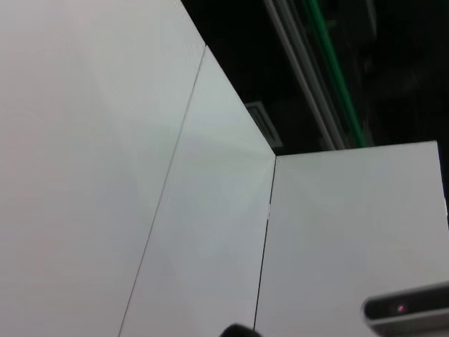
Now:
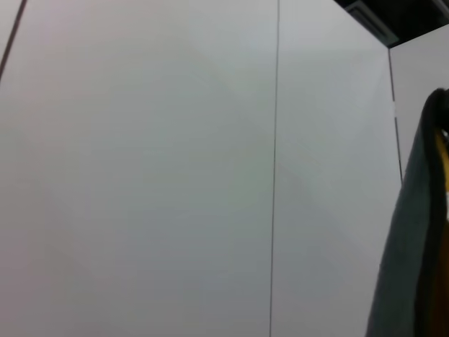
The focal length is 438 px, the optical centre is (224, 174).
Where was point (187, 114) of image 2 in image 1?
[71, 167]
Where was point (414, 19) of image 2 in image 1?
[300, 133]
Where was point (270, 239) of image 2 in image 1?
[120, 321]
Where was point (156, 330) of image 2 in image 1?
out of view
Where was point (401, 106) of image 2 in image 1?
[275, 211]
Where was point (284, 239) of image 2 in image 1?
[134, 324]
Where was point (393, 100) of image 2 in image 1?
[269, 203]
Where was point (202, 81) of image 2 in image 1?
[98, 138]
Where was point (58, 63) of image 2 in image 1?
out of view
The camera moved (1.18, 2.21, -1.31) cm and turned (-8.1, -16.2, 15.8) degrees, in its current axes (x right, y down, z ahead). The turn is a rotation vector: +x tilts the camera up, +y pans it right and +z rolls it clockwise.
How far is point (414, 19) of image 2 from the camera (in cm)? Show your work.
In image 1: (300, 133)
Lens distortion: small
Corrected for the turn = (300, 133) rotated by (8.1, 16.2, -15.8) degrees = (415, 23)
Parallax in y = 23 - 19 = 4 px, too small to triangulate
Depth ≈ 279.9 cm
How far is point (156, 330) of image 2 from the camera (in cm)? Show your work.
In image 1: out of view, so can't triangulate
Depth ≈ 44.5 cm
